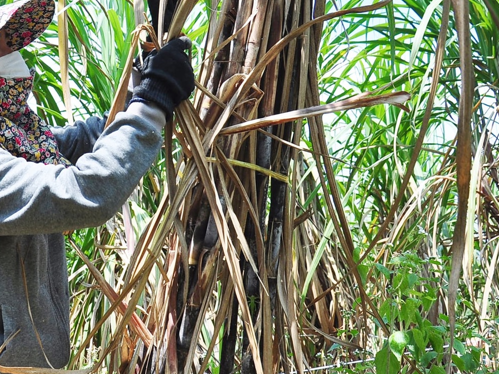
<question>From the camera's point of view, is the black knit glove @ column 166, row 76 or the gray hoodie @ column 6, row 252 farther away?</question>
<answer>the gray hoodie</answer>
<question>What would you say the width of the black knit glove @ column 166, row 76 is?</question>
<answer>about 0.1 m</answer>
